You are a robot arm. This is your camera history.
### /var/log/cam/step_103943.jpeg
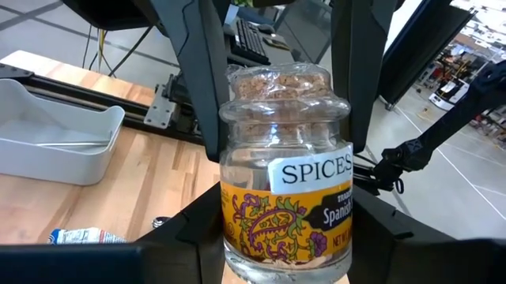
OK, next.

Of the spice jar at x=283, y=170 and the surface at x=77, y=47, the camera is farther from the surface at x=77, y=47.
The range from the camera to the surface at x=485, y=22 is 400 centimetres.
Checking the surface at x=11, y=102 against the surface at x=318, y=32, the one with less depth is the surface at x=11, y=102.
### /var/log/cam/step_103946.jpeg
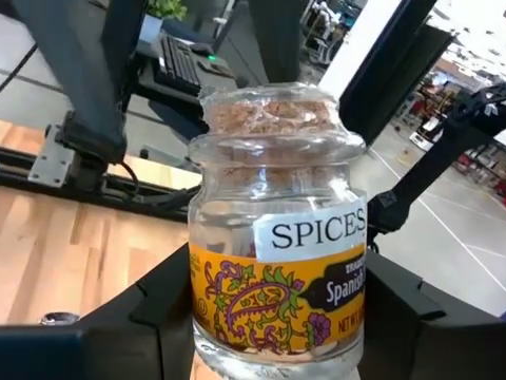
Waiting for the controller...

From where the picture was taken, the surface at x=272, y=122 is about 7 centimetres away.
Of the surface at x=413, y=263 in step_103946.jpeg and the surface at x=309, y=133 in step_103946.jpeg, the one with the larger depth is the surface at x=413, y=263 in step_103946.jpeg.
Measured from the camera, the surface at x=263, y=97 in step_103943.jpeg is 7 centimetres away.
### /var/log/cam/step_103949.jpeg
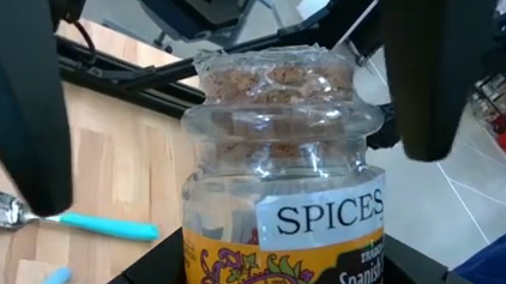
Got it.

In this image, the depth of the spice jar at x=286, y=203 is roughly 6 centimetres.
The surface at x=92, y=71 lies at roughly 56 centimetres from the camera.
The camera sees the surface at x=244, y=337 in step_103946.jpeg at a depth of 7 centimetres.
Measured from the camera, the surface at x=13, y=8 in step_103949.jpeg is 7 centimetres away.
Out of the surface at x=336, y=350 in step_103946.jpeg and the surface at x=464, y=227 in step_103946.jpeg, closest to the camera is the surface at x=336, y=350 in step_103946.jpeg.
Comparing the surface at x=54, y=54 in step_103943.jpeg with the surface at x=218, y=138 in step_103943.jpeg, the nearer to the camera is the surface at x=218, y=138 in step_103943.jpeg.
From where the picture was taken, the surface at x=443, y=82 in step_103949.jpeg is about 7 centimetres away.
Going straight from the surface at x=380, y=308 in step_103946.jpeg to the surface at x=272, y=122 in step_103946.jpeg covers 5 centimetres.
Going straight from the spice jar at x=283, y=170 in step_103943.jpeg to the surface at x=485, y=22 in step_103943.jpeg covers 569 centimetres.
